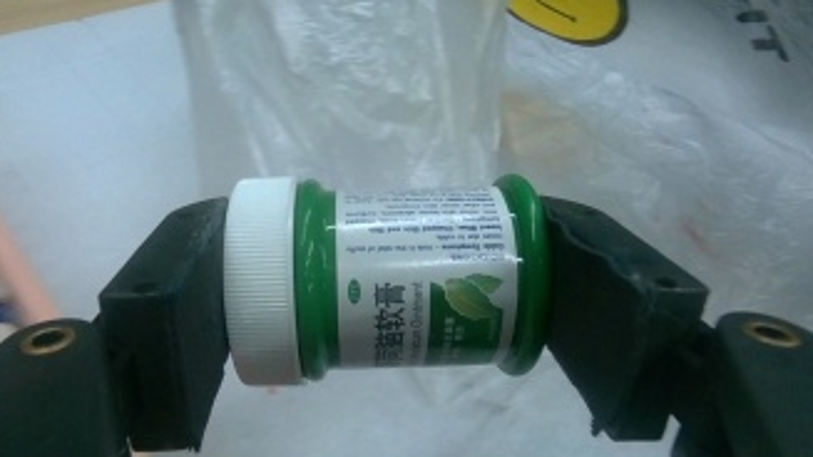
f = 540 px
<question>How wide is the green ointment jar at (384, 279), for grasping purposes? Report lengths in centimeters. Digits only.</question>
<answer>2.9</answer>
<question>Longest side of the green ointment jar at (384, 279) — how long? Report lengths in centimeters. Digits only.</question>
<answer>5.1</answer>
